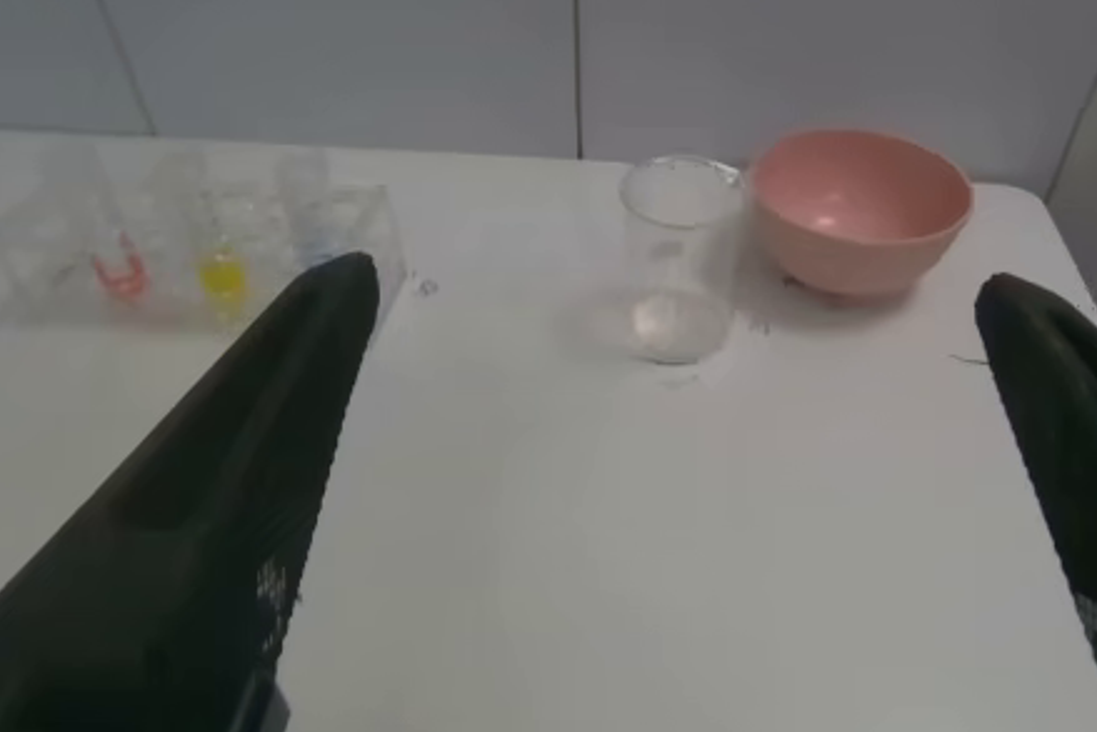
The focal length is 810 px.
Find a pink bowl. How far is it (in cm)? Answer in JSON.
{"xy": [860, 196], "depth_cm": 60.6}
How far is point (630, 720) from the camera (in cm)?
34.9
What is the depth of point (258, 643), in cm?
8.1
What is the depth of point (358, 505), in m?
0.434
